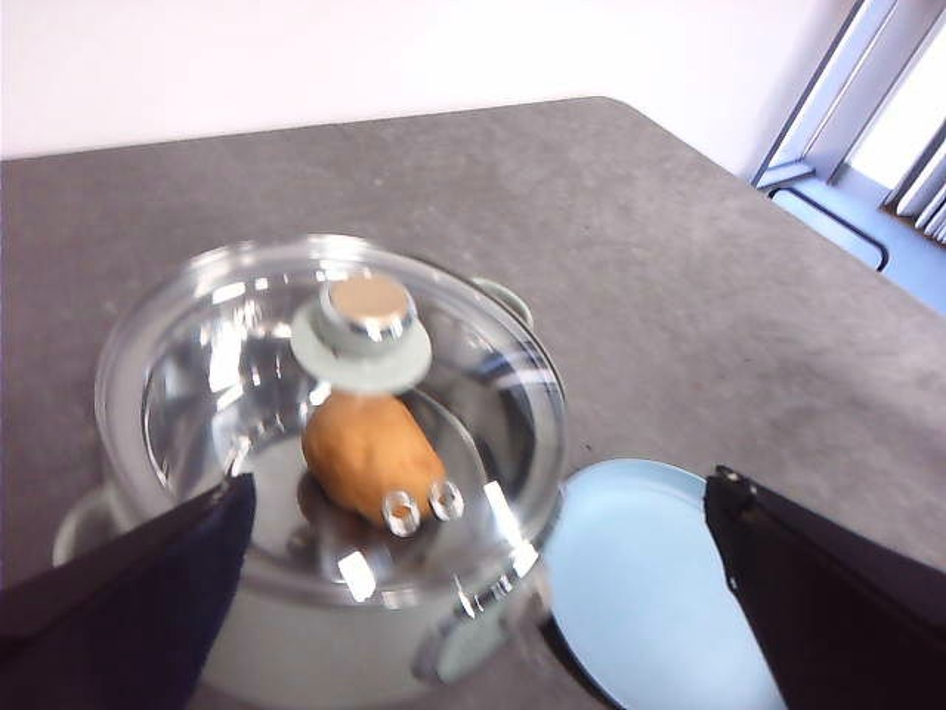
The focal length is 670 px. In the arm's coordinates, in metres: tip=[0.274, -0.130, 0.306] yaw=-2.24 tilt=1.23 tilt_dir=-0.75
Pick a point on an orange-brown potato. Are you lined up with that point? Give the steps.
Orange-brown potato: pixel (365, 451)
Going straight down, the gripper lands: below the picture
Gap right in the picture ≈ -0.026 m
Gap up in the picture ≈ 0.167 m
Picture right, in the arm's axes = (cos(yaw), sin(yaw)) = (cos(-2.24), sin(-2.24)) = (-0.620, -0.784)
Picture up, in the arm's axes = (-sin(yaw), cos(yaw)) = (0.784, -0.620)
Move = gap right · picture right + gap up · picture up = -0.026 · (-0.620, -0.784) + 0.167 · (0.784, -0.620) = (0.147, -0.083) m
Goal = tip + move = (0.274, -0.130) + (0.147, -0.083) = (0.421, -0.213) m
Length of the move = √(0.147² + (-0.083)²) = 0.169 m
Lined up (within 0.02 m)? 0.169 ≥ 0.02, so no
